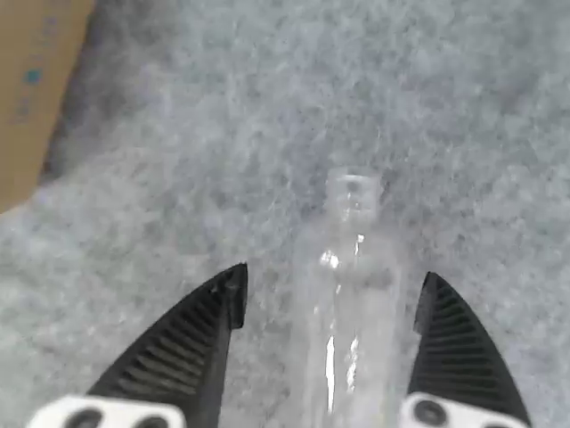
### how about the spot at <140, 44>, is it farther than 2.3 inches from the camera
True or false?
True.

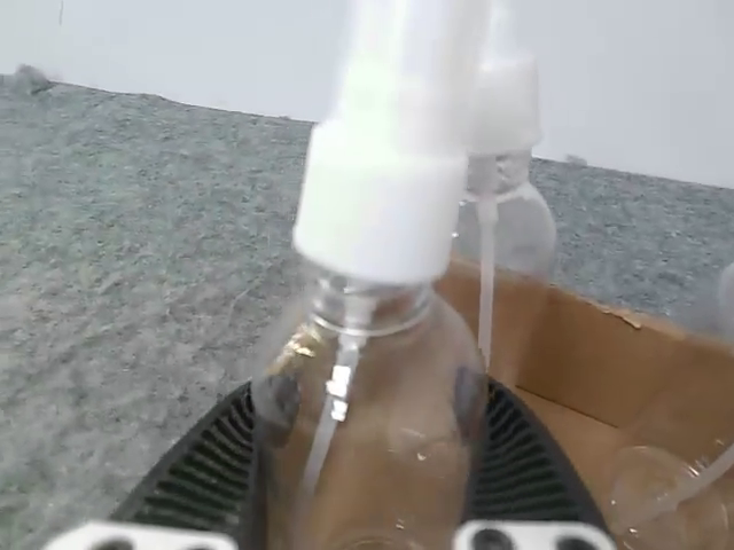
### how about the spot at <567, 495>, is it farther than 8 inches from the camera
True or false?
False.

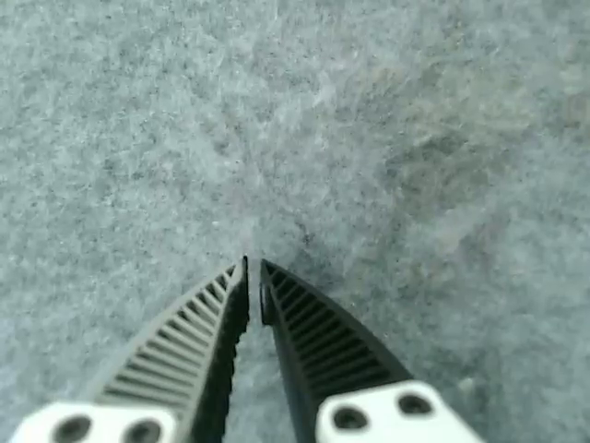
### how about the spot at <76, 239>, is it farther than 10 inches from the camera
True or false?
False.

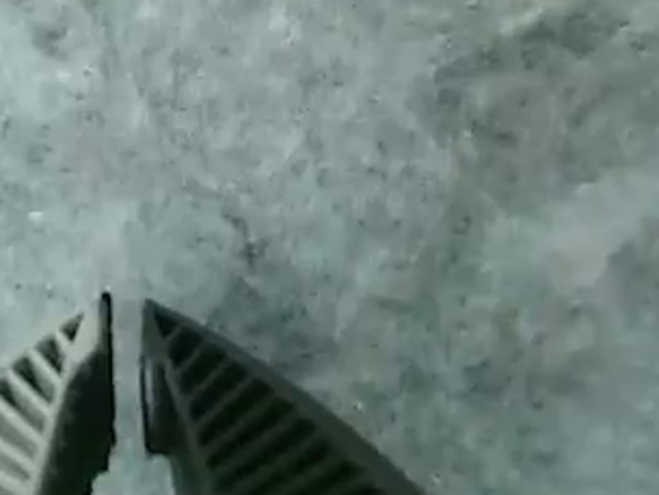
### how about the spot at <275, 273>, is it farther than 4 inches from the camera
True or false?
True.

